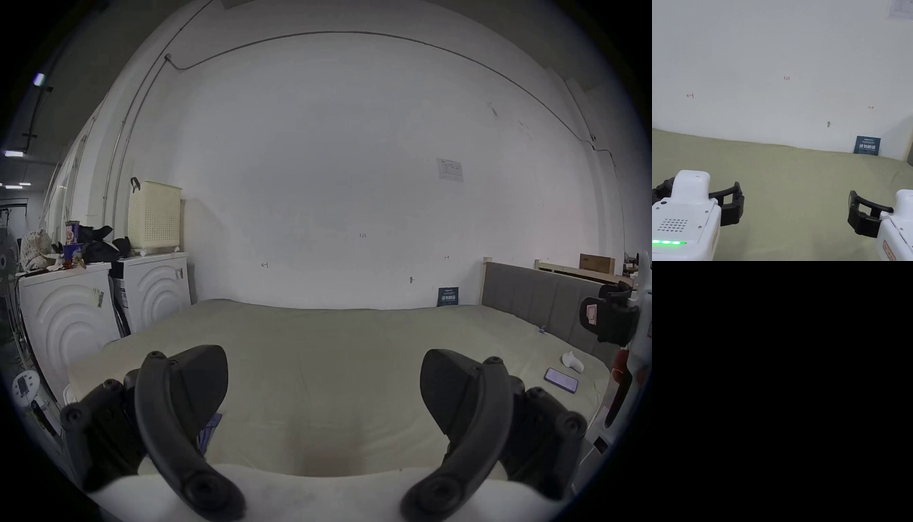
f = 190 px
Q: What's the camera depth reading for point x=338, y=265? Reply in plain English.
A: Roughly 1218 mm from the viewpoint.
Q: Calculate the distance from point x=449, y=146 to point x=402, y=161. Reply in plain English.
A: Straight line: 455 mm.
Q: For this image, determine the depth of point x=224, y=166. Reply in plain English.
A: It's roughly 1209 mm from the lens.
